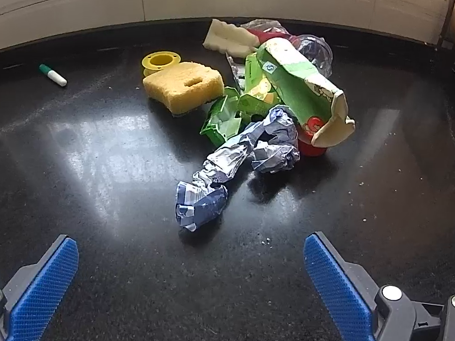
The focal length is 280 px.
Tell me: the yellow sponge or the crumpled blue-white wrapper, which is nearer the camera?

The crumpled blue-white wrapper.

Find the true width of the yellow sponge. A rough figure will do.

3 inches.

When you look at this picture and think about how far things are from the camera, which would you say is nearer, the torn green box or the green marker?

The torn green box.

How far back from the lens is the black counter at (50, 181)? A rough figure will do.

11 inches.

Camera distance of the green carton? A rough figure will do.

11 inches.

